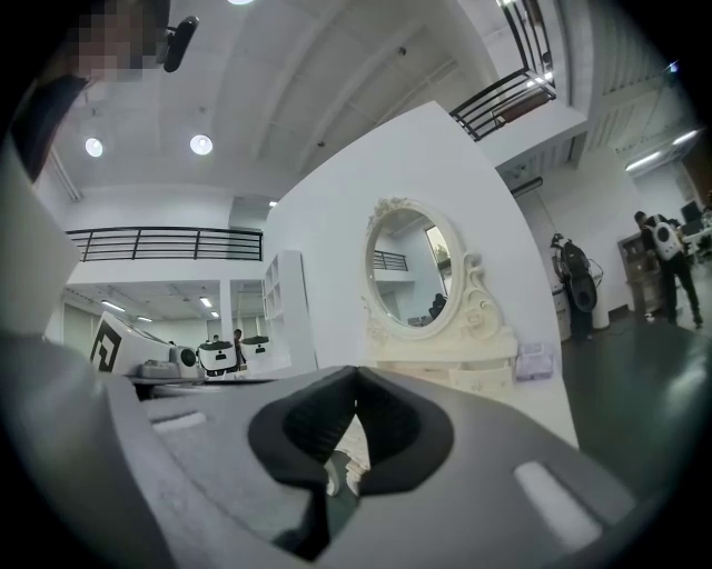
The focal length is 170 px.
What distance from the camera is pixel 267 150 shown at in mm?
3605

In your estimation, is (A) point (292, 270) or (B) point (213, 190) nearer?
(A) point (292, 270)

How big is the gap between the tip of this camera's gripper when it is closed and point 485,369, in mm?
520

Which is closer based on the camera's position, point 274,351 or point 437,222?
point 437,222

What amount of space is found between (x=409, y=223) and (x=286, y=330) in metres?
1.318

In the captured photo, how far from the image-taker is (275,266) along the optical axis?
1650 mm

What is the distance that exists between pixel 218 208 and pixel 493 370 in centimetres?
561.7

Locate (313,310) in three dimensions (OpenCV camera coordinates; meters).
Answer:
(-0.416, 0.247, 1.517)

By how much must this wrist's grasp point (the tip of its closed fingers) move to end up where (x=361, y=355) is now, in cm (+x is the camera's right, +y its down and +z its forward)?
(2.6, 39.7, 90.7)

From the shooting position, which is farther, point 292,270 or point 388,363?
point 292,270

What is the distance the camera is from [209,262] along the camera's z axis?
269.4 cm

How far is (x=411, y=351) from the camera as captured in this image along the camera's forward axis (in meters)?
0.724

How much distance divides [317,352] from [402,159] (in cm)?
160.2

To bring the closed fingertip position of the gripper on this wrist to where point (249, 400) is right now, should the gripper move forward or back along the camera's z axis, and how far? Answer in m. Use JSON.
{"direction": "back", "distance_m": 0.053}

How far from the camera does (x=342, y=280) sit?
3.825 feet

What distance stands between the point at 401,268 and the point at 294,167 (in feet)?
17.539

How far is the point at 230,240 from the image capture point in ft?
10.632

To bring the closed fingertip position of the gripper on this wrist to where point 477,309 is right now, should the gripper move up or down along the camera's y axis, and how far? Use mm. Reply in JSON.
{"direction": "down", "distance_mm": 37}

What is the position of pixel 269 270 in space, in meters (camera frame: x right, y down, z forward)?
(-1.044, -0.160, 1.849)

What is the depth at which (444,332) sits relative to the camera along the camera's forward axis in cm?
61.2

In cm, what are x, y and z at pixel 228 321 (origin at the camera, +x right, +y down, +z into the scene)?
(-240.8, 70.2, 263.6)

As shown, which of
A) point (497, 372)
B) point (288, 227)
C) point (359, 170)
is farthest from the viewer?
point (288, 227)

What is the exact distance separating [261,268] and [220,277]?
0.860m

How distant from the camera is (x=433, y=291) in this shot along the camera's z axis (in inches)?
27.18

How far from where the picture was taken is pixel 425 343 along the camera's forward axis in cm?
67.6

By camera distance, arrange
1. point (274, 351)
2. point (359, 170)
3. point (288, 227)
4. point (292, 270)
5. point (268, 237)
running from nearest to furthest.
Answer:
point (359, 170)
point (292, 270)
point (274, 351)
point (288, 227)
point (268, 237)

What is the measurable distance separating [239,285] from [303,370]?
9.503 ft
